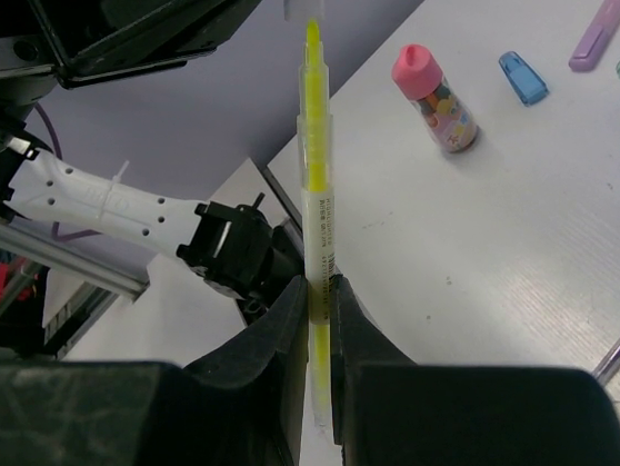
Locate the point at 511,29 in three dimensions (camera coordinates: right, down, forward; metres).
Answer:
(0.244, -0.246, 0.509)

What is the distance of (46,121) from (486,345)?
1.999ft

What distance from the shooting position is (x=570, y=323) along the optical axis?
1.064 feet

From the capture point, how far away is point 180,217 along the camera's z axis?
441mm

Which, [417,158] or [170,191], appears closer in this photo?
[417,158]

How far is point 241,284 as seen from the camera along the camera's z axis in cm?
43.6

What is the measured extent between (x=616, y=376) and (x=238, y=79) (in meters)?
0.599

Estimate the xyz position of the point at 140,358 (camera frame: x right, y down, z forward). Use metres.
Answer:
(-0.257, 0.191, 0.677)

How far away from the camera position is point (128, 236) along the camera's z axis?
1.451 feet

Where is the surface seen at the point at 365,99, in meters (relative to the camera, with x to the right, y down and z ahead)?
(0.080, -0.194, 0.631)

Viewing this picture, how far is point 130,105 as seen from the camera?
24.90 inches

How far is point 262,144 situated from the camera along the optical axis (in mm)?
742

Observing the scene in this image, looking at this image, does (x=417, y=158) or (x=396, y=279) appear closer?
(x=396, y=279)

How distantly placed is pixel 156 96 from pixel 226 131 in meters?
0.116

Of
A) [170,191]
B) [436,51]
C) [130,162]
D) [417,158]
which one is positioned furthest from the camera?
[170,191]

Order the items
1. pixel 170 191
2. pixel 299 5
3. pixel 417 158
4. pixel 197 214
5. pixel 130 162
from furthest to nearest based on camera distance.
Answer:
1. pixel 170 191
2. pixel 130 162
3. pixel 417 158
4. pixel 197 214
5. pixel 299 5

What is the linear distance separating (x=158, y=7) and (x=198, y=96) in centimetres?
57.3

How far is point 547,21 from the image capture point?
0.479 meters

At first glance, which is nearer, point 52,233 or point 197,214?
point 197,214

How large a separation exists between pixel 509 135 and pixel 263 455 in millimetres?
456

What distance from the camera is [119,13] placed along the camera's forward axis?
13.1 cm

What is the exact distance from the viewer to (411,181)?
1.634 feet

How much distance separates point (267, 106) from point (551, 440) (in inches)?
28.31
